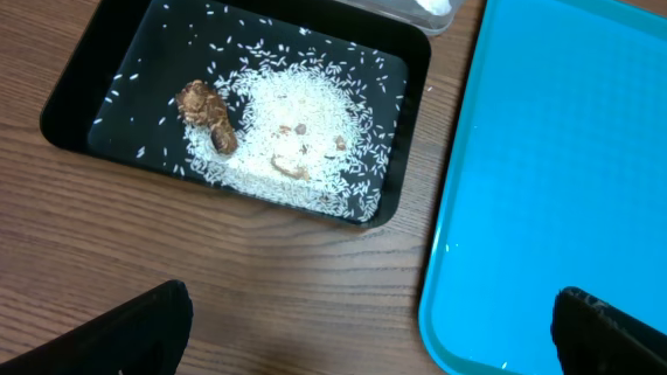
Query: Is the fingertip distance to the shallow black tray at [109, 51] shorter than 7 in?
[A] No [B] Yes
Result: [A]
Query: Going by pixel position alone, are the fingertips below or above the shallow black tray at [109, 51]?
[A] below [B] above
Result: [A]
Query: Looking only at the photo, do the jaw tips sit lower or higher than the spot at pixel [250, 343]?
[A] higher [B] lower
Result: [A]
